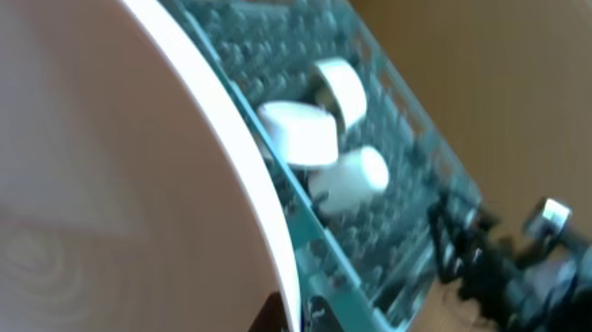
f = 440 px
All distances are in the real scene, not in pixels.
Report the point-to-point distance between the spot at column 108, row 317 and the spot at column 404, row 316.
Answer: 16.6 inches
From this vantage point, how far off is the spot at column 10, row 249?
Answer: 5.1 inches
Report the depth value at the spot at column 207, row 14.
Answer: 24.4 inches
